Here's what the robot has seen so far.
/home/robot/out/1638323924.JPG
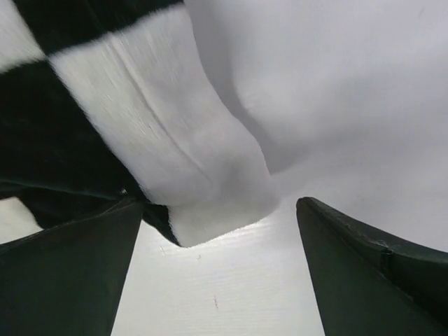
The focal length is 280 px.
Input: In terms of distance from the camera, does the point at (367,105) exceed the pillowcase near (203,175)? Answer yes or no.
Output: yes
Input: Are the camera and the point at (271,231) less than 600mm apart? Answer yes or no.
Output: yes
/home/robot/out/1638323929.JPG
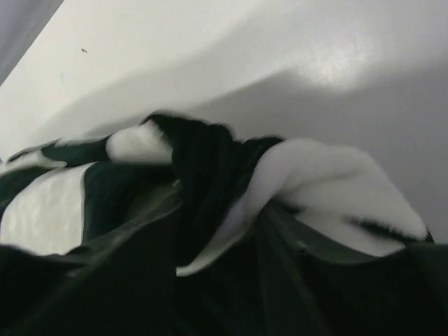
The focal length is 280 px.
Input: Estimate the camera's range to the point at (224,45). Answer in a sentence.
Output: I'd say 289mm.
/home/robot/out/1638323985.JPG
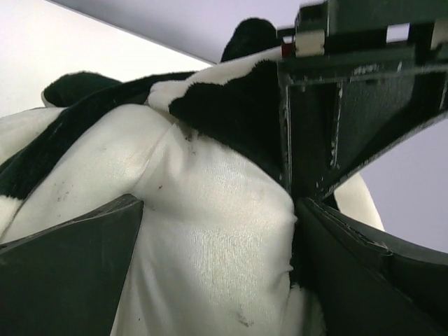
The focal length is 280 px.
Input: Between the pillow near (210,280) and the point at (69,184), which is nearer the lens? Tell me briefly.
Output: Closer: the pillow near (210,280)
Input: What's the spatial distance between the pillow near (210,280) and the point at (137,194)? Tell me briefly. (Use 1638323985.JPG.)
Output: Around 54mm, point to point.
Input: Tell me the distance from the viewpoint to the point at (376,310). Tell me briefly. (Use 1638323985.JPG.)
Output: About 70mm.
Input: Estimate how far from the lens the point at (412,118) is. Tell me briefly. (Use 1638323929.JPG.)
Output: Somewhere near 225mm.
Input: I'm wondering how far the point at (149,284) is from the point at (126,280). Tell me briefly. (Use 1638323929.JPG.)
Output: Around 24mm, point to point.
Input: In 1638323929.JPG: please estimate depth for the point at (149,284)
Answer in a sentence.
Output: I'd say 86mm.
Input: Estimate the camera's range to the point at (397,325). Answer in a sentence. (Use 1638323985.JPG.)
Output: I'd estimate 65mm.
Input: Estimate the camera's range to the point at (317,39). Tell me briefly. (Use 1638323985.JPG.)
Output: Around 98mm.
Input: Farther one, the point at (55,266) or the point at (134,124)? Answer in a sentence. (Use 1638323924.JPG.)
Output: My answer is the point at (134,124).
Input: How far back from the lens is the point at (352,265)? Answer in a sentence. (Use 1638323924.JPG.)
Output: It's about 86mm away.
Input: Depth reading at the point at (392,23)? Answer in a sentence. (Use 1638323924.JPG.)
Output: I'd estimate 190mm.
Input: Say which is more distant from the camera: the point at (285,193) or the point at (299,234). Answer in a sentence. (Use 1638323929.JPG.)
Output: The point at (285,193) sits farther back.
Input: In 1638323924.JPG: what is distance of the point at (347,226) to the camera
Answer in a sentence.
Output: It's about 94mm away.
